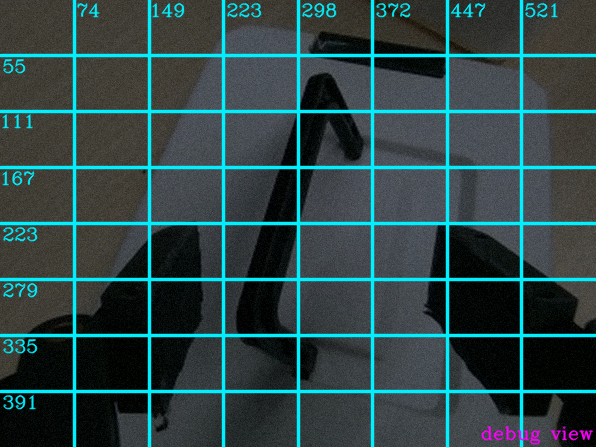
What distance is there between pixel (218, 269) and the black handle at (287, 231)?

4.9 centimeters

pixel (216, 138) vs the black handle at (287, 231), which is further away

pixel (216, 138)

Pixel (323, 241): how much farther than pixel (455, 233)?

7.7 centimeters

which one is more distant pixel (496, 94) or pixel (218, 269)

pixel (496, 94)

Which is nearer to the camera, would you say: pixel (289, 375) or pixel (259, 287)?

pixel (259, 287)

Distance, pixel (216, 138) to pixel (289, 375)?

11.3 centimeters

